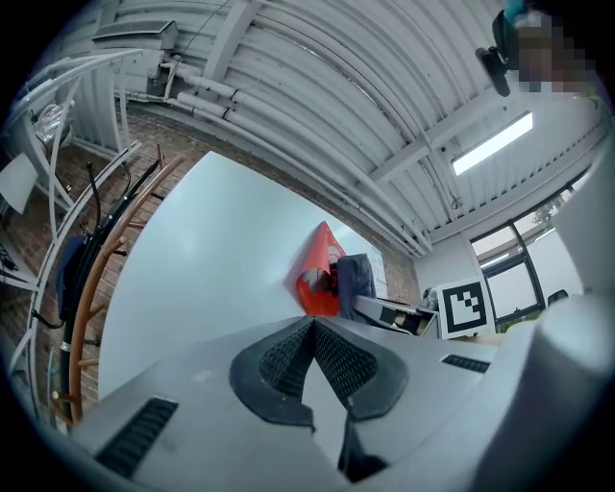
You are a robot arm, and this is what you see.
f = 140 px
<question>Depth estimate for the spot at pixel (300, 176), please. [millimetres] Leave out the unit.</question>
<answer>1348</answer>
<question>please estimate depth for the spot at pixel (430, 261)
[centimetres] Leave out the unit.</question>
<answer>227.5</answer>
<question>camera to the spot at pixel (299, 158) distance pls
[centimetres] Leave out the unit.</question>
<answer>111.4</answer>
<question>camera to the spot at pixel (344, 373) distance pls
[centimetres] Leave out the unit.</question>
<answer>6.9</answer>
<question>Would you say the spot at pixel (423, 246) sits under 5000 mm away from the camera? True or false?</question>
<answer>true</answer>
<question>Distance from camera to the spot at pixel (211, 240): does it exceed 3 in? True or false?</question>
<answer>true</answer>
